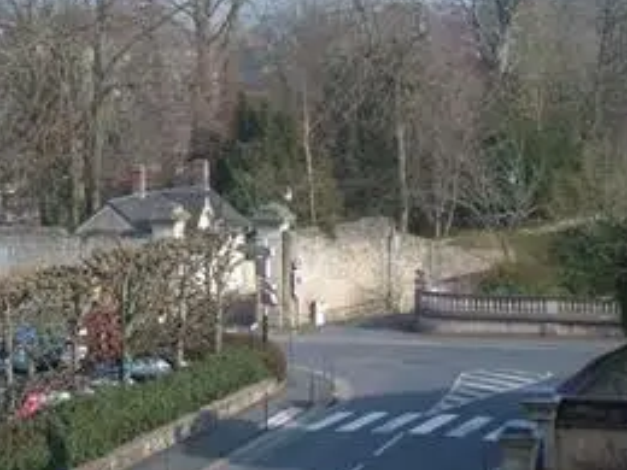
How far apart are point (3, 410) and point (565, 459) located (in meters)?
9.36

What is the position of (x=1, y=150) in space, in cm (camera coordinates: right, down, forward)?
(-968, -259, 5194)

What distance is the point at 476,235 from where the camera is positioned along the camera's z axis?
2075 inches

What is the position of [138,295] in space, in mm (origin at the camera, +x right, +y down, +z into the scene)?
(-3495, 1212, 33866)

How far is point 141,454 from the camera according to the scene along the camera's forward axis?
3045cm

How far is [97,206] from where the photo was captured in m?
51.8

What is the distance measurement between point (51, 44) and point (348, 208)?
1136 centimetres

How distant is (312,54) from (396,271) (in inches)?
372

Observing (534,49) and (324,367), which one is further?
(534,49)

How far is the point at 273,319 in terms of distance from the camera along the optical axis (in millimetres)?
47693

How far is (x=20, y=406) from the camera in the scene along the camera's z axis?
2810 centimetres

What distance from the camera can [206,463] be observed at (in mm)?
30391

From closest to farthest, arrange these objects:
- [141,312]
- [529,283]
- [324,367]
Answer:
1. [141,312]
2. [324,367]
3. [529,283]

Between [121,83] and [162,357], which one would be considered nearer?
[162,357]

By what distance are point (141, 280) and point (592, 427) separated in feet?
40.6

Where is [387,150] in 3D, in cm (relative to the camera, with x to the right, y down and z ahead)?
(236, -273, 5495)

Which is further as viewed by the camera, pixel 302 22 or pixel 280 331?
pixel 302 22

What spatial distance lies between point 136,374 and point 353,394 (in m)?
5.35

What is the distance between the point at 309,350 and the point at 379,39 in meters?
14.0

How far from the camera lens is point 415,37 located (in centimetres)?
5406

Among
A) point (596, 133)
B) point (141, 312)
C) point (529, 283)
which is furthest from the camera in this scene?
point (596, 133)

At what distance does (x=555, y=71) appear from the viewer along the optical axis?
58880mm

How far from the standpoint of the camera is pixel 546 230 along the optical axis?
172 feet
